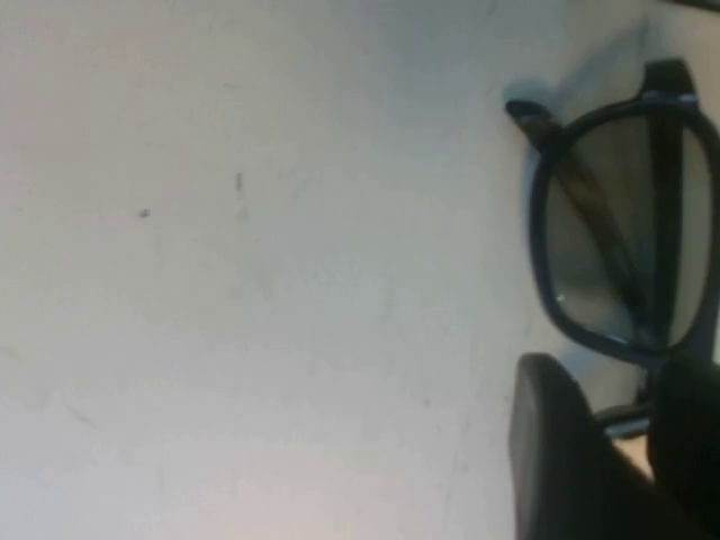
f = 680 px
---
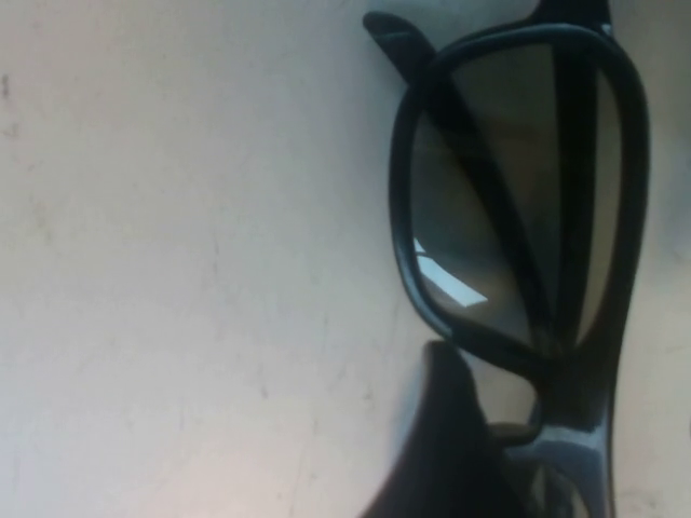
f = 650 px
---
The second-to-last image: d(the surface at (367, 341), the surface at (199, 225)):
59 mm
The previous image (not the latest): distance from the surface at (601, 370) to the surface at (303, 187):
107 mm
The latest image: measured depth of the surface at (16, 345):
150 mm
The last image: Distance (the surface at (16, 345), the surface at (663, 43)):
154 mm
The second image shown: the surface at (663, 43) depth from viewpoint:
134 mm
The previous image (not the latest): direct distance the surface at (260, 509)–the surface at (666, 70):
169 mm
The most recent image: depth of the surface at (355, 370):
159 mm
